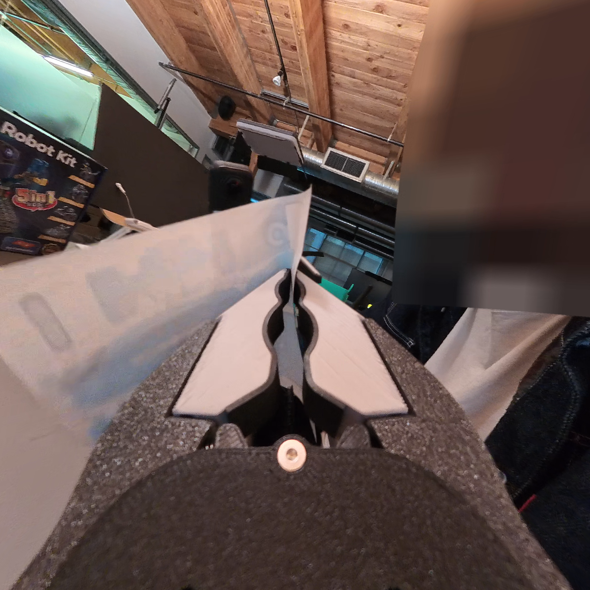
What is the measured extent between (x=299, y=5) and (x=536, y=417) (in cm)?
335.2

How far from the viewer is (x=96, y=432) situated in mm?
100

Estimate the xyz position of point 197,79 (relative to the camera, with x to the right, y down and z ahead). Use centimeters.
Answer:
(-168.6, -372.4, 427.7)

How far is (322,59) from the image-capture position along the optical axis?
2.93 metres

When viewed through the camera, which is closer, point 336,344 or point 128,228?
point 336,344

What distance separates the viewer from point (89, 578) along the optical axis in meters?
0.04

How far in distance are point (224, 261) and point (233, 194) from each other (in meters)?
0.17

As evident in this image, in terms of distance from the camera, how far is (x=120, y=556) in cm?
3.9

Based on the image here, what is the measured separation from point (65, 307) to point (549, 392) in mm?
316

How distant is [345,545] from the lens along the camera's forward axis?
4.0 centimetres

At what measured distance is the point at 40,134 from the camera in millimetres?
405

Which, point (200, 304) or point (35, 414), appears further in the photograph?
point (35, 414)

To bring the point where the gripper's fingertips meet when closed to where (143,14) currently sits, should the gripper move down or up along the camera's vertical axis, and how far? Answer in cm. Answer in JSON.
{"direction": "up", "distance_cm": 366.9}

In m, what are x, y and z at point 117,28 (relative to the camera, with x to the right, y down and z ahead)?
(-2.256, -3.398, 3.152)

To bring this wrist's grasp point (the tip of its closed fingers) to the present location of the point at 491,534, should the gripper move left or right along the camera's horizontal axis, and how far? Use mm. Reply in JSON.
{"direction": "right", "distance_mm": 33}

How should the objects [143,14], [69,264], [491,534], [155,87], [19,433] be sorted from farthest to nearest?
[155,87]
[143,14]
[19,433]
[69,264]
[491,534]

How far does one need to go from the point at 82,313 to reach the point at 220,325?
0.04 metres

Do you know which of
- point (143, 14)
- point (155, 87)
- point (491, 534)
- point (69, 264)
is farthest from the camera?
point (155, 87)

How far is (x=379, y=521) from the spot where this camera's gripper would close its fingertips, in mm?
123

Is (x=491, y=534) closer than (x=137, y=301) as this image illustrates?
Yes

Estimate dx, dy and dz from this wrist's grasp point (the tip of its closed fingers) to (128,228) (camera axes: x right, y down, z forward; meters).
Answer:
(-0.453, -0.166, 0.523)

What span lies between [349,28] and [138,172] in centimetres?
325.4

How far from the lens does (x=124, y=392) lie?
3.66 inches

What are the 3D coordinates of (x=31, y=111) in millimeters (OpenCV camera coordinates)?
(-3029, -2109, 2848)

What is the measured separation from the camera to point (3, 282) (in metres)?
0.07

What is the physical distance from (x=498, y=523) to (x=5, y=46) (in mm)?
4630

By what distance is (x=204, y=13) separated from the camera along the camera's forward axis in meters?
2.73
